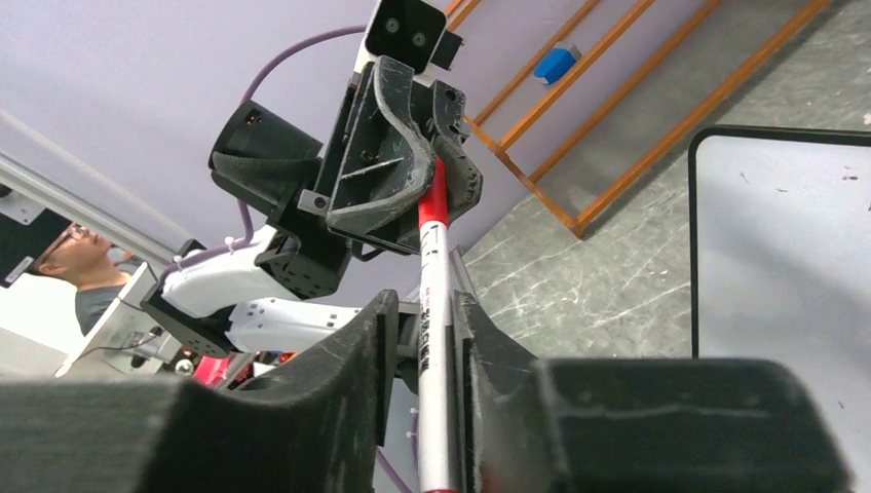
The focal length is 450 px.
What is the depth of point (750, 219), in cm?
25.7
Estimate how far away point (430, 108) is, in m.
0.249
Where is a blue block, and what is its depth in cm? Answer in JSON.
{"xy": [564, 55], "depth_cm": 53.8}
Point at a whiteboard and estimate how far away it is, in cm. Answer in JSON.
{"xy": [779, 180], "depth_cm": 23.4}
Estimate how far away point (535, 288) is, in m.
0.594
